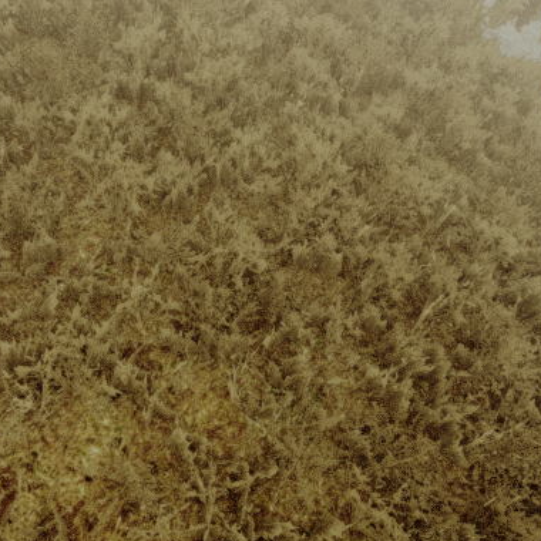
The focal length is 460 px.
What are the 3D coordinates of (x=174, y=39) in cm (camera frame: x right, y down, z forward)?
(-101, -245, 461)

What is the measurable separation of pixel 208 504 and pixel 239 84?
367cm

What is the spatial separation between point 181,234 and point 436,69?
167 inches

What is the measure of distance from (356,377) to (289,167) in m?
2.12

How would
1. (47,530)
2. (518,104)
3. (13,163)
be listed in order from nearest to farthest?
(47,530) < (13,163) < (518,104)

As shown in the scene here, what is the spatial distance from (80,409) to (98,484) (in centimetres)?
46

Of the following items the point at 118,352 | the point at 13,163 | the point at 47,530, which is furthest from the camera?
the point at 13,163

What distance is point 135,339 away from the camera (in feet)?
10.9

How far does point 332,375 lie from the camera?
348 centimetres

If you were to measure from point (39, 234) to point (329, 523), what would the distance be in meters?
2.68

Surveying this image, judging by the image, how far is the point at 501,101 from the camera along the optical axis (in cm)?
599

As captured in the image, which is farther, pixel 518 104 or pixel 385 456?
pixel 518 104

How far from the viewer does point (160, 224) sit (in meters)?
3.85

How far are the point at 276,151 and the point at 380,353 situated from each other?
2.20 meters

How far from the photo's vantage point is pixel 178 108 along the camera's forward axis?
149 inches

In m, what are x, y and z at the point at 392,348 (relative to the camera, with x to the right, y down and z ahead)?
(0.97, 0.59, 3.65)

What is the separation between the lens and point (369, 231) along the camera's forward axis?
13.3 ft

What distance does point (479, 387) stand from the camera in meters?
3.74

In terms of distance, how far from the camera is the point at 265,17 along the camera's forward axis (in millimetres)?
5058

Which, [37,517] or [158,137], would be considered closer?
[37,517]

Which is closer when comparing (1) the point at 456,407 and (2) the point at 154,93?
(1) the point at 456,407

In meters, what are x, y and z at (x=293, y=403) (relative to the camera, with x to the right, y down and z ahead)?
(0.18, 0.95, 3.43)

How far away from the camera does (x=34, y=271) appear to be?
10.6 feet
